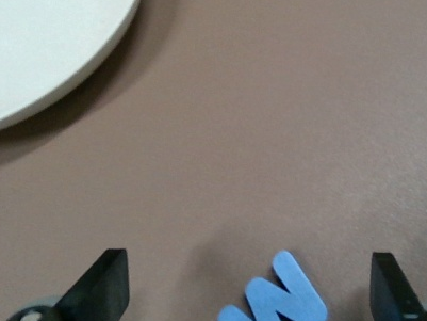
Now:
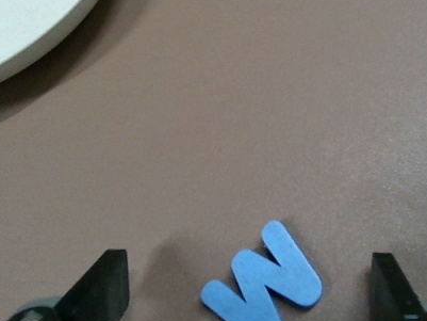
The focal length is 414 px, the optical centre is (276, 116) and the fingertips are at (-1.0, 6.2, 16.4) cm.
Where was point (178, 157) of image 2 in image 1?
[195, 188]
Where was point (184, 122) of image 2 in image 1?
[200, 155]
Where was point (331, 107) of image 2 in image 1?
[336, 144]
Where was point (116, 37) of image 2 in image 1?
[136, 73]
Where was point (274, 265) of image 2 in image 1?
[283, 291]
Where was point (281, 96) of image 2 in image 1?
[289, 133]
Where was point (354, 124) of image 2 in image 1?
[356, 160]
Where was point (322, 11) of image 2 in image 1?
[327, 52]
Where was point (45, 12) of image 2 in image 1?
[70, 48]
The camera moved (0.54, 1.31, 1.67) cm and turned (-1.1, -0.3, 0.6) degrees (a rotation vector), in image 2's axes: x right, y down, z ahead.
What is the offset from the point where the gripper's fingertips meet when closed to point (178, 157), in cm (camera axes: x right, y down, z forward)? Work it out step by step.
Match in image 1: (195, 188)
Lens distortion: small
Without the rotation = (195, 188) rotated by (1.1, 0.3, -0.6) degrees = (198, 181)
Parallax in y = 181 - 157 = 24 px
Pixels from centre = 181 - 116 = 65 px
Depth = (focal length × move down - pixels from centre × move ahead) / parallax = (414 × 1.31 - 65 × 1.67) / 24 = (542.34 - 108.55) / 24 = 433.79 / 24 = 18.1 cm
Right of the camera = (x - centre x) × depth / focal length = (178 - 276) × 18.1 / 414 = -4.3 cm
Down from the camera = (y - centre y) × depth / focal length = (157 - 116) × 18.1 / 414 = 1.8 cm
From the fingertips = (right, down, depth) - fingertips = (-4.3, 1.8, 18.1) - (-1.0, 6.2, 16.4) = (-3.3, -4.4, 1.7) cm
If I closed now, would that point be between the fingertips? no
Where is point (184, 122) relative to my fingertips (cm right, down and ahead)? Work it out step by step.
Match in image 1: (200, 155)
Lens distortion: small
Without the rotation = (200, 155) rotated by (1.1, 0.3, -0.6) degrees = (203, 148)
Parallax in y = 148 - 122 = 26 px
Pixels from centre = 148 - 116 = 32 px
Depth = (focal length × move down - pixels from centre × move ahead) / parallax = (414 × 1.31 - 32 × 1.67) / 26 = (542.34 - 53.44) / 26 = 488.9 / 26 = 18.8 cm
Right of the camera = (x - centre x) × depth / focal length = (184 - 276) × 18.8 / 414 = -4.2 cm
Down from the camera = (y - centre y) × depth / focal length = (122 - 116) × 18.8 / 414 = 0.3 cm
From the fingertips = (right, down, depth) - fingertips = (-4.2, 0.3, 18.8) - (-1.0, 6.2, 16.4) = (-3.2, -5.9, 2.4) cm
If I closed now, would that point be between the fingertips? no
